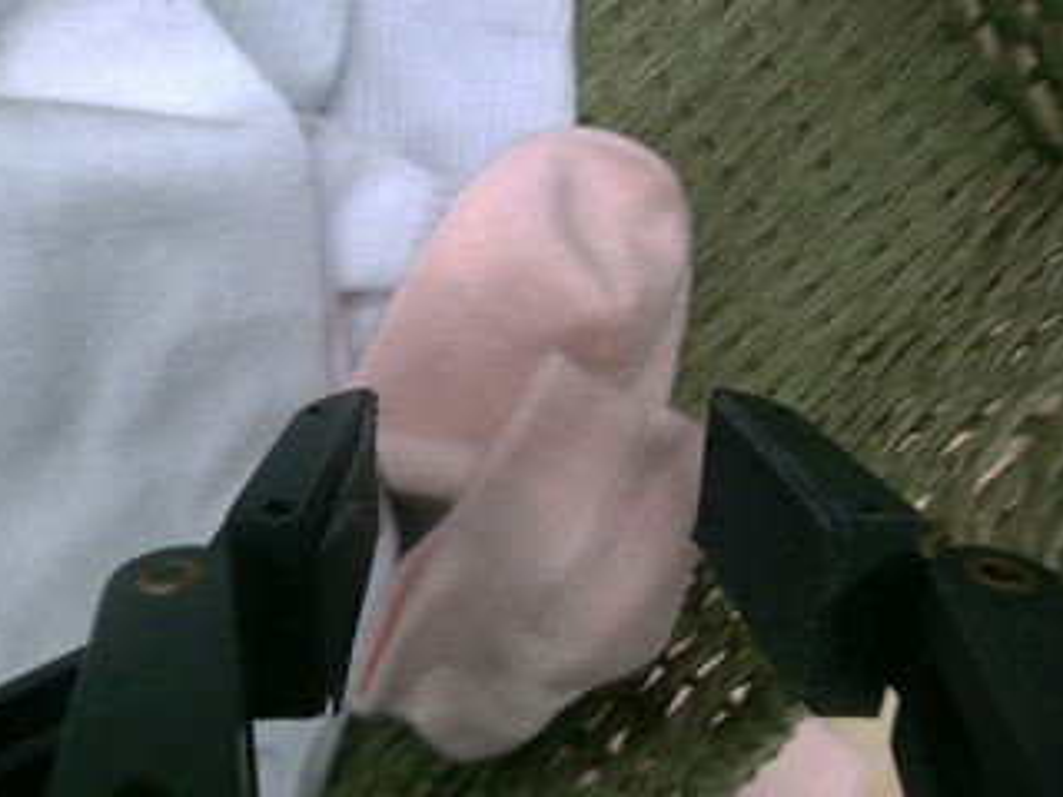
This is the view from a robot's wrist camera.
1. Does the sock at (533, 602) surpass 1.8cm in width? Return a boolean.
True
